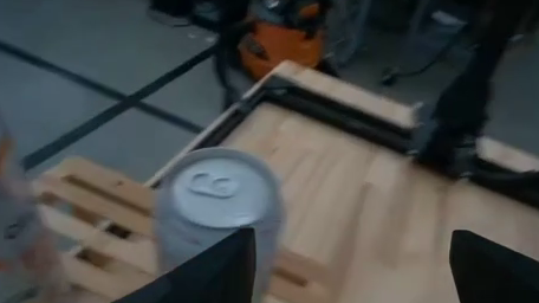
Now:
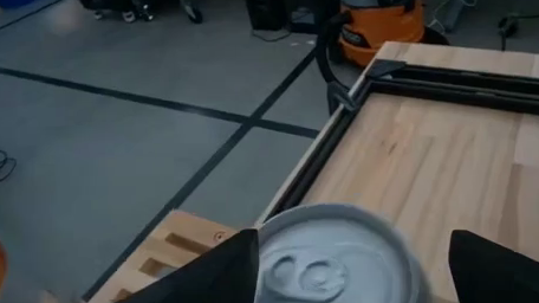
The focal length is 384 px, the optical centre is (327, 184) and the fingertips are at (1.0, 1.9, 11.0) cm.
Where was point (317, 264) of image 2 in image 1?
[222, 179]
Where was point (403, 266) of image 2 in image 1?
[273, 191]
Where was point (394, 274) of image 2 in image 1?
[267, 191]
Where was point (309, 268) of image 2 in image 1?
[217, 180]
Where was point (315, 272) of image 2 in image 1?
[220, 183]
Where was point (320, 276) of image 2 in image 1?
[224, 185]
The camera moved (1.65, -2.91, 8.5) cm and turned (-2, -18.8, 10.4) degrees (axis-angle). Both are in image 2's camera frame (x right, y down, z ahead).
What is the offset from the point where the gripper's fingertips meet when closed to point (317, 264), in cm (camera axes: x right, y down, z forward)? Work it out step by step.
In image 1: (222, 179)
Lens distortion: small
Without the rotation = (222, 179) rotated by (2, 18.8, -10.4) degrees = (349, 173)
Disparity in y = 173 - 264 = -91 px
Pixels from centre = 173 - 184 = -11 px
Depth = (focal length * move down - pixels from centre * move ahead) / disparity = (384 * (-2.91) - (-11) * 8.5) / (-91) = (-1117.44 - (-93.5)) / (-91) = -1023.94 / (-91) = 11.3 cm
Right of the camera = (x - centre x) * depth / focal length = (317 - 327) * 11.3 / 384 = -0.3 cm
Down from the camera = (y - centre y) * depth / focal length = (264 - 184) * 11.3 / 384 = 2.4 cm
Offset = (right, down, depth) - fingertips = (-0.3, 2.4, 11.3) - (1.0, 1.9, 11.0) = (-1.3, 0.5, 0.3) cm
Would the fingertips close on that exact spot? yes
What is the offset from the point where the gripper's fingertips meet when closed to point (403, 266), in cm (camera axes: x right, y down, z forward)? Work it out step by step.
In image 1: (273, 191)
Lens distortion: small
Without the rotation = (273, 191) rotated by (2, 18.8, -10.4) degrees = (400, 176)
Disparity in y = 176 - 266 = -90 px
Pixels from centre = 176 - 184 = -8 px
Depth = (focal length * move down - pixels from centre * move ahead) / disparity = (384 * (-2.91) - (-8) * 8.5) / (-90) = (-1117.44 - (-68)) / (-90) = -1049.44 / (-90) = 11.7 cm
Right of the camera = (x - centre x) * depth / focal length = (403 - 327) * 11.7 / 384 = 2.3 cm
Down from the camera = (y - centre y) * depth / focal length = (266 - 184) * 11.7 / 384 = 2.5 cm
Offset = (right, down, depth) - fingertips = (2.3, 2.5, 11.7) - (1.0, 1.9, 11.0) = (1.3, 0.6, 0.7) cm
Would the fingertips close on that exact spot? maybe
